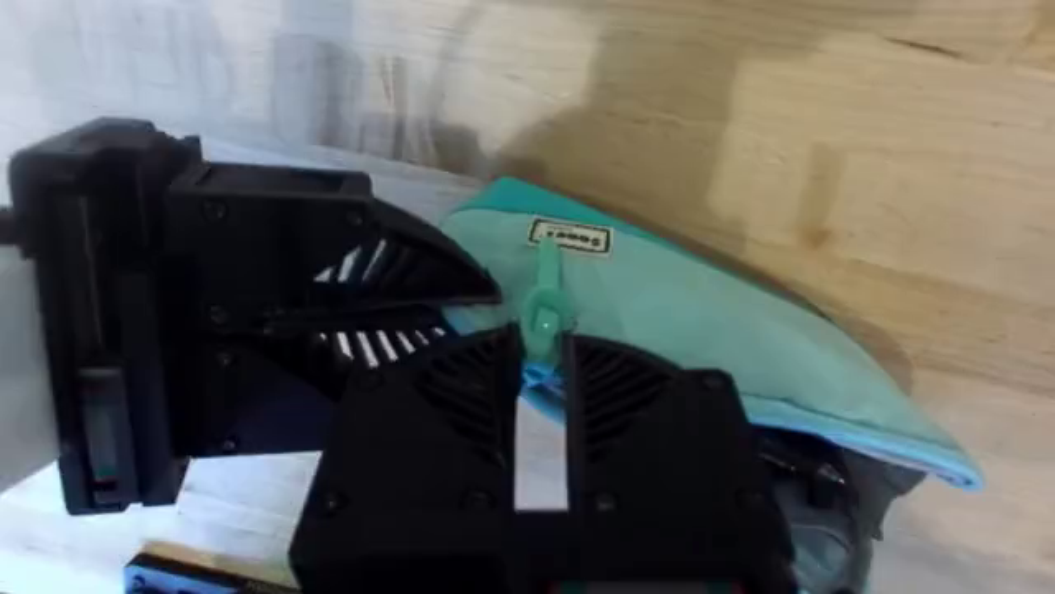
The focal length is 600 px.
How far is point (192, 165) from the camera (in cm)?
17.1
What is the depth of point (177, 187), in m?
0.153
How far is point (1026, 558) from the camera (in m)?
0.322
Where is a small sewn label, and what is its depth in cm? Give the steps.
Position in the image: (584, 238)
Edge pixels: (529, 231), (612, 242)
Size in pixels = √((612 - 529)² + (242 - 231)²) = 84 px
Physical size ≈ 3.2 cm
Depth = focal length × physical size / size in pixels = 600 × 3.2 / 84 = 22.9 cm
